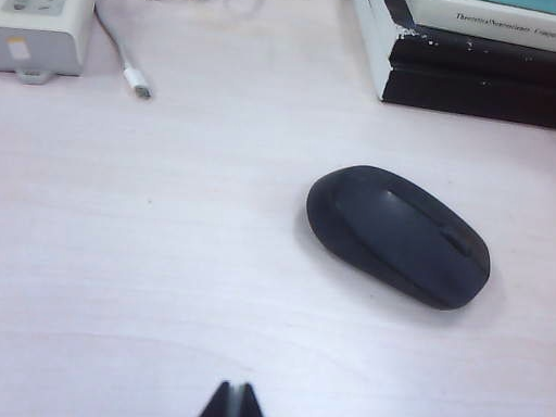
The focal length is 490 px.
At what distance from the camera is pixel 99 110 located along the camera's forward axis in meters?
0.296

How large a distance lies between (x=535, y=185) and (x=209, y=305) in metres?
0.224

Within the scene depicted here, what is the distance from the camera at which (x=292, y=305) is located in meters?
0.221

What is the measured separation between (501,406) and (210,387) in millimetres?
118

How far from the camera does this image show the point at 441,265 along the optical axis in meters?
0.224

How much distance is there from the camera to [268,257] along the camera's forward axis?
238 millimetres

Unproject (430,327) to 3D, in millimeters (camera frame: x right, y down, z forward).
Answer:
(69, 54, 225)

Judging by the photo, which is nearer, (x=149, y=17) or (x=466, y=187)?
(x=466, y=187)

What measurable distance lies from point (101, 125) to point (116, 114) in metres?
0.014

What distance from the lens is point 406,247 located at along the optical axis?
8.85 inches

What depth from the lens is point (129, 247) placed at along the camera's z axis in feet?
0.753

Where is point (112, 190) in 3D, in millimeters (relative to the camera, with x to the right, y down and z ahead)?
(-84, -9, 253)

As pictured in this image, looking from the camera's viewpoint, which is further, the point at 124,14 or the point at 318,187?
the point at 124,14

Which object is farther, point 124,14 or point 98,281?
point 124,14

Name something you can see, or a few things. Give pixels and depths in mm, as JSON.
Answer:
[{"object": "stacked books", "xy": [492, 29], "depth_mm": 356}, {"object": "black mouse", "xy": [399, 237], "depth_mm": 225}]

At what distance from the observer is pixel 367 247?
0.229m

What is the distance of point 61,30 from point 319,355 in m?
0.242

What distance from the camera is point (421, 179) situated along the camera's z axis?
298 millimetres
